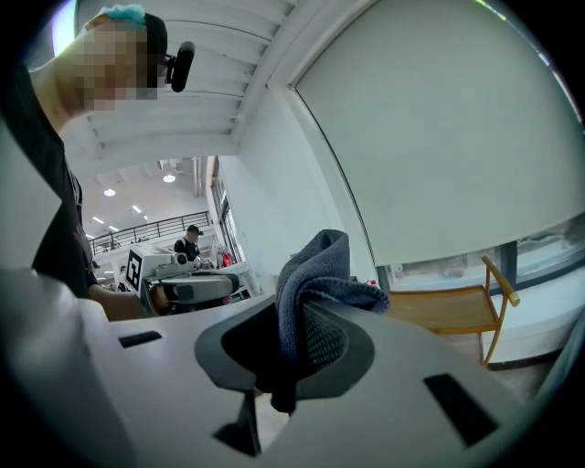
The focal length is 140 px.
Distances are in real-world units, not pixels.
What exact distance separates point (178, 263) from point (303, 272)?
0.21m

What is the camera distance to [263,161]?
1457mm

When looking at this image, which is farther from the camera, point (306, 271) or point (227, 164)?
point (227, 164)

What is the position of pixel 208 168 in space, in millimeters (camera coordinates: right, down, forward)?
(-3565, -2619, 5068)

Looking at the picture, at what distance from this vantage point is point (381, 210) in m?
0.82

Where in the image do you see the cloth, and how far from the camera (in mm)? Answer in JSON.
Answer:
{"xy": [314, 280], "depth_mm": 94}

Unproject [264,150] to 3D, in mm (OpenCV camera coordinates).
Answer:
(-307, -888, 1393)

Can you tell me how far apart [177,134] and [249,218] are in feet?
5.60

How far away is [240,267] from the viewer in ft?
5.90

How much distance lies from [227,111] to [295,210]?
165.7 centimetres

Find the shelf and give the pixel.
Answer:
[457, 311]

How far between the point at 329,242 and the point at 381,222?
0.91m

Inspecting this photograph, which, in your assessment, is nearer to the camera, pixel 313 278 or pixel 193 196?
pixel 313 278

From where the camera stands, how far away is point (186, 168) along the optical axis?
212.63 inches

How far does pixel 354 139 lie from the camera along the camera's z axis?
0.84m

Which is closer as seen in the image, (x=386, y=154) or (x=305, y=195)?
(x=386, y=154)

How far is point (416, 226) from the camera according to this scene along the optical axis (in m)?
0.65

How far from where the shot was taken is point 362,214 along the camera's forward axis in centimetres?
93.5

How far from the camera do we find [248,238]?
7.966 ft
